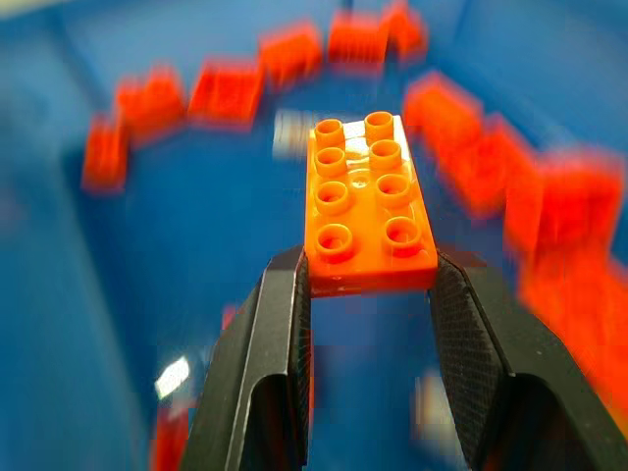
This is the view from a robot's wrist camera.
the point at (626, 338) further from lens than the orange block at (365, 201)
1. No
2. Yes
2
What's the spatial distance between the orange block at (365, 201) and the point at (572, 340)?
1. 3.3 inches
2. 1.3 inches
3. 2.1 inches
1
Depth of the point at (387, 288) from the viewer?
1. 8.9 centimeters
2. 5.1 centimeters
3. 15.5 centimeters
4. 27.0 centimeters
1
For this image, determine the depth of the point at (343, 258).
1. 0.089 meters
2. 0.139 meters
1
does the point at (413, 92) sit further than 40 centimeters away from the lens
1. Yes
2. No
2
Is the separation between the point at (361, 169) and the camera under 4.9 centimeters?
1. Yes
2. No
2
